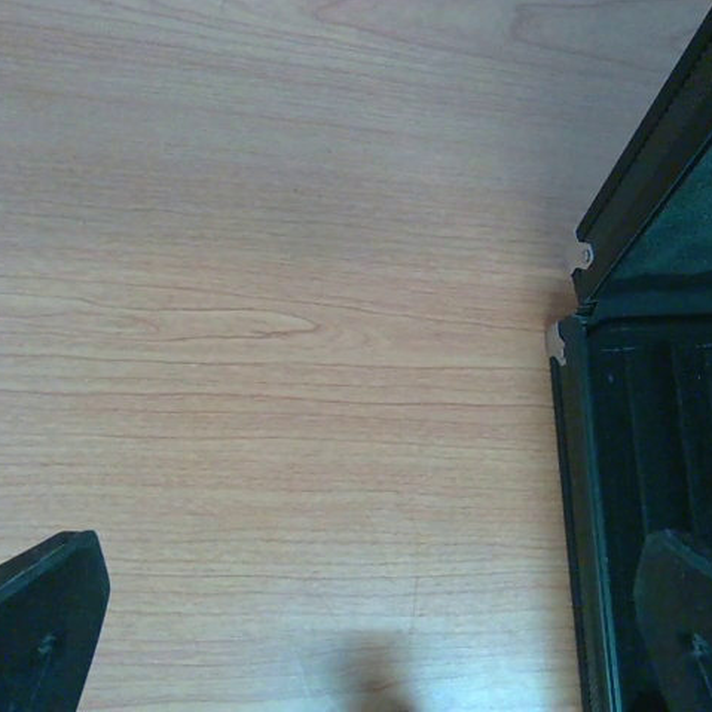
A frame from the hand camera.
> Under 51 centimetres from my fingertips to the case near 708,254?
yes
